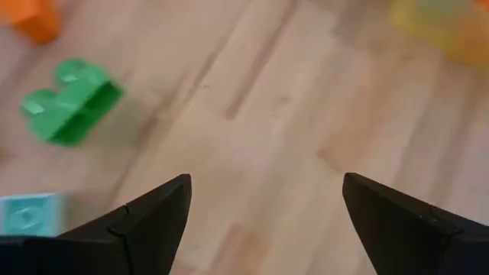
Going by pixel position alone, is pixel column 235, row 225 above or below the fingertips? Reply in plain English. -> In the 2D image, pixel column 235, row 225 is below the fingertips.
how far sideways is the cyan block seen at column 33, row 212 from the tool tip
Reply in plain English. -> Roughly 16.1 cm to the left for the cyan block seen at column 33, row 212.
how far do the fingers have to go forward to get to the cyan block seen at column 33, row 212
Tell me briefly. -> Around 4.8 cm forward.
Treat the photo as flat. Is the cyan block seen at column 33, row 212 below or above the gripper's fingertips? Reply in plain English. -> The cyan block seen at column 33, row 212 appears below the gripper's fingertips in the photo.
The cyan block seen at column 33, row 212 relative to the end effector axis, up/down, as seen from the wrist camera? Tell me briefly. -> Target offset 5.3 cm down.
